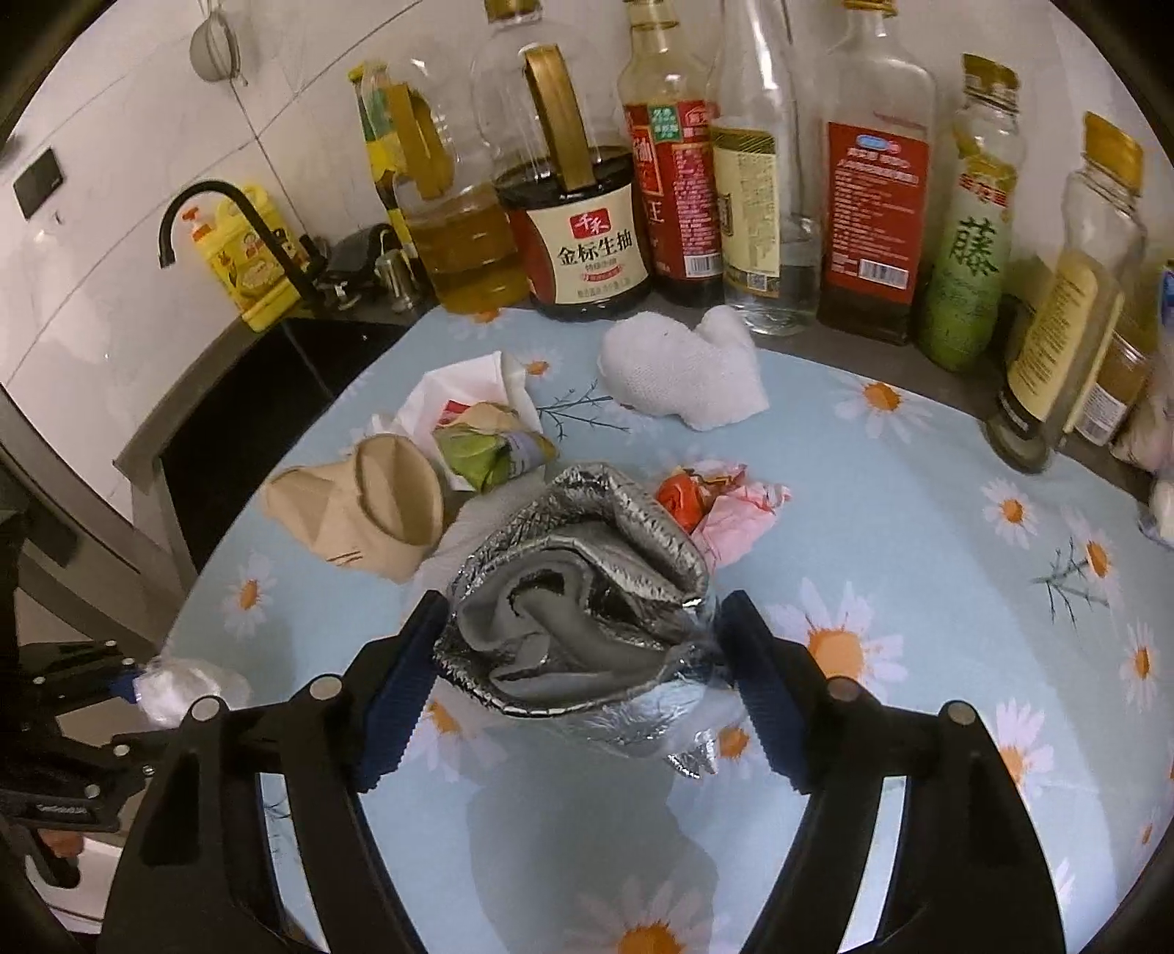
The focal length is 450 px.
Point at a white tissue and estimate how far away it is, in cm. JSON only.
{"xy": [662, 369], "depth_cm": 21.1}
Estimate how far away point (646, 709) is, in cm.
8.5
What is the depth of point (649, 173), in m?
0.230
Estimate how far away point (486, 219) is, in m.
0.306
